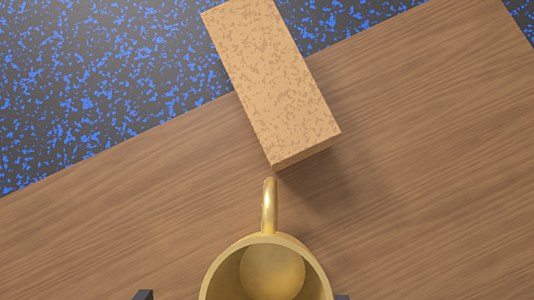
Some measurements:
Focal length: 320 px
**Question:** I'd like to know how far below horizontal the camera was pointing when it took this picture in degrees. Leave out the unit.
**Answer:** 80

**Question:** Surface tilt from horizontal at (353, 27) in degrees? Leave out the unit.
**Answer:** 0

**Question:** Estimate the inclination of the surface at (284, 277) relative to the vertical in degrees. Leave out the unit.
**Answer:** 90

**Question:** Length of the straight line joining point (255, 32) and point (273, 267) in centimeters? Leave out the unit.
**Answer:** 21

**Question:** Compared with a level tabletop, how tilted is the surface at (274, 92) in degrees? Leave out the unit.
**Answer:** 0

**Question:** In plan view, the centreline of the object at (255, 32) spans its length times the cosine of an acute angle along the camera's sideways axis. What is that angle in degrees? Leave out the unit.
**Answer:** 65

